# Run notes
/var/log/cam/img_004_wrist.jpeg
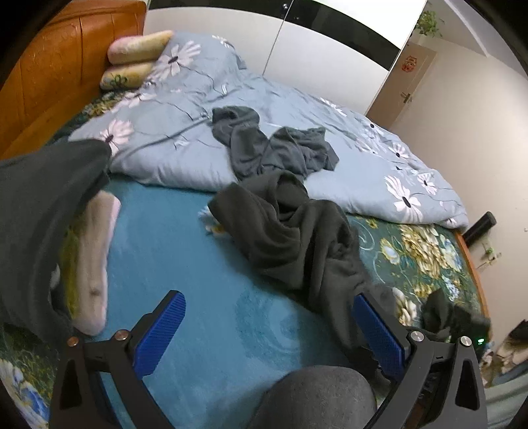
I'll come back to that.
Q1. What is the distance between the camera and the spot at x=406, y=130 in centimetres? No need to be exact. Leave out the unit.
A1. 210

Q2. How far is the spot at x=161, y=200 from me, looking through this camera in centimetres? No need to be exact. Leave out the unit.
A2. 38

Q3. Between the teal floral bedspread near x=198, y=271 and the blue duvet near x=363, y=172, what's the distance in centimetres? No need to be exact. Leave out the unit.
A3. 58

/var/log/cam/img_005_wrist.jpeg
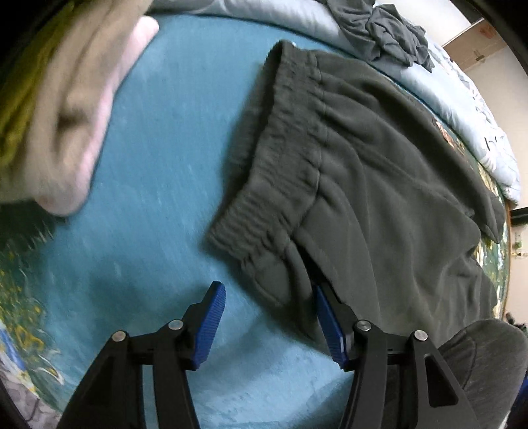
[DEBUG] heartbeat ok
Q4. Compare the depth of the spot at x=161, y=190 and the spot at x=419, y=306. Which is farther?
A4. spot at x=419, y=306

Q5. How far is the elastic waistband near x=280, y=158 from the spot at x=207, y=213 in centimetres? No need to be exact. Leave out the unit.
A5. 6

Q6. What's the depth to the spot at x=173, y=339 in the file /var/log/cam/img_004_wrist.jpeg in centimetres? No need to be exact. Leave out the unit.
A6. 24

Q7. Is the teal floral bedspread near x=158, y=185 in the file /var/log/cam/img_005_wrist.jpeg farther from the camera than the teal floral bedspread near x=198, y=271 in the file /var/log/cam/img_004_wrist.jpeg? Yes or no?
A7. No.

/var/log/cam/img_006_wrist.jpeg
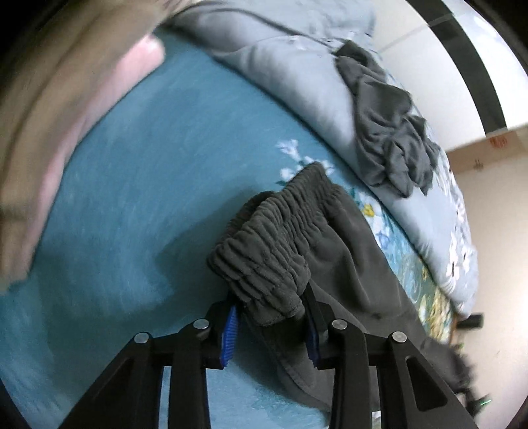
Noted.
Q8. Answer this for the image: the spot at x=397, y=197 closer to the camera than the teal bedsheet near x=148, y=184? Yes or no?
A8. No.

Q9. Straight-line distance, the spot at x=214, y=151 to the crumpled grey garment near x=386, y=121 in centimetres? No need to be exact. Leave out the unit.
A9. 24

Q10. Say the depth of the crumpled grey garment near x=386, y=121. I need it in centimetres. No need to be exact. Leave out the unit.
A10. 22

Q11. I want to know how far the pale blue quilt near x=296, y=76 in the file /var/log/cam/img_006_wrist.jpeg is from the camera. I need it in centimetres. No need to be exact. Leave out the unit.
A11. 19

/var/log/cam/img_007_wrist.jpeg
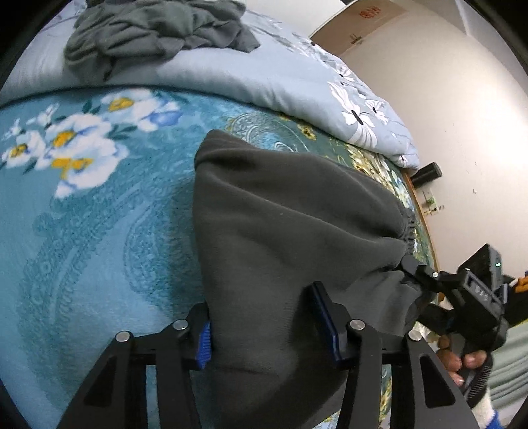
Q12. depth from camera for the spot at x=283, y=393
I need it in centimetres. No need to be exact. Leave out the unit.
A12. 8

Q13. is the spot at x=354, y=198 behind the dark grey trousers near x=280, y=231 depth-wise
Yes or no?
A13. Yes.

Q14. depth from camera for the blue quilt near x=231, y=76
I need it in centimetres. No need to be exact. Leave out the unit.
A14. 20

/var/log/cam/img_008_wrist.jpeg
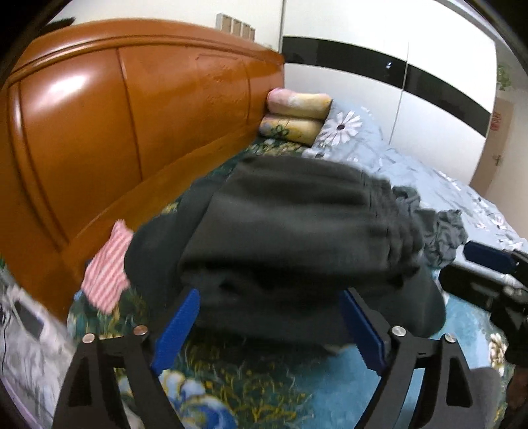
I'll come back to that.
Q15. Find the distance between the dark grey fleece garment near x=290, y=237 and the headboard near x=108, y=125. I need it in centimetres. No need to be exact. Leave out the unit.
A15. 44

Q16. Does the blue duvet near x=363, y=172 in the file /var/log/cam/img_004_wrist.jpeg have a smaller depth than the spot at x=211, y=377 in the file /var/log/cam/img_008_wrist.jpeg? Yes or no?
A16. No.

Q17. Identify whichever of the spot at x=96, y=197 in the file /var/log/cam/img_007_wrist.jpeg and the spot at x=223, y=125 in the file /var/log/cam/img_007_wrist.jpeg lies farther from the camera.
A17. spot at x=223, y=125 in the file /var/log/cam/img_007_wrist.jpeg

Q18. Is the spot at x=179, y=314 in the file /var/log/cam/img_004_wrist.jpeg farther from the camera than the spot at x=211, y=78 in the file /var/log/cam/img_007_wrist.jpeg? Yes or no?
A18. No.

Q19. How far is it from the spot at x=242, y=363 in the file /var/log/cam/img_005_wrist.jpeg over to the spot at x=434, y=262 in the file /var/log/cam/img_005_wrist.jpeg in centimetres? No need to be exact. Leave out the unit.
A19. 22

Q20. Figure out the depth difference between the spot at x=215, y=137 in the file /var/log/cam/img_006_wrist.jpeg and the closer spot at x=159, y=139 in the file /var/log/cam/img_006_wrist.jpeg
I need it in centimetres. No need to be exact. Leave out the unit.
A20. 3

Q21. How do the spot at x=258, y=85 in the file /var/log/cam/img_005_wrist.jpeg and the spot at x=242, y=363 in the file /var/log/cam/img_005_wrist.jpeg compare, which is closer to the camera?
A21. spot at x=242, y=363 in the file /var/log/cam/img_005_wrist.jpeg

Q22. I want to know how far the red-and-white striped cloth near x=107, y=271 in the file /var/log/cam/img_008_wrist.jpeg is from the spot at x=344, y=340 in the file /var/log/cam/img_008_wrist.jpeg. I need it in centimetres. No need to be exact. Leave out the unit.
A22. 45

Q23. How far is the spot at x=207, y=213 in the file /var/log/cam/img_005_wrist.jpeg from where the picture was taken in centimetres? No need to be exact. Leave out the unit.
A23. 14

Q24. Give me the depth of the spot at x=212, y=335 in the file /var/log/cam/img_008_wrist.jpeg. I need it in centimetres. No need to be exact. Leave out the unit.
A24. 31

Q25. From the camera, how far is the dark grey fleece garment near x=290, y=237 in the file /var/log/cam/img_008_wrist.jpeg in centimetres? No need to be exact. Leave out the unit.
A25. 16

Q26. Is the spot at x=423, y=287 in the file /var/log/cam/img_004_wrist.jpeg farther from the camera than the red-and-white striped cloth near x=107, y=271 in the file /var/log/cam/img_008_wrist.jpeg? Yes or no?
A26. Yes.

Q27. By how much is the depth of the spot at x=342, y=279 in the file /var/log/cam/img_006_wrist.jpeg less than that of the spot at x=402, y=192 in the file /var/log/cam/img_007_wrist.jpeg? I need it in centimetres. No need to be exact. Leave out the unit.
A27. 44

